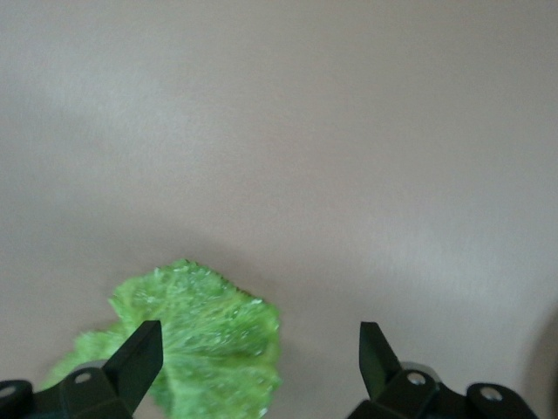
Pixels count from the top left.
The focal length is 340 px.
the lettuce @ (206, 337) z distance from camera	231 mm
the surface at (37, 285) camera depth	230 mm
the surface at (143, 178) to the surface at (425, 382) depth separation	133 mm
depth excess of the surface at (515, 320) over the surface at (52, 27)	48 mm
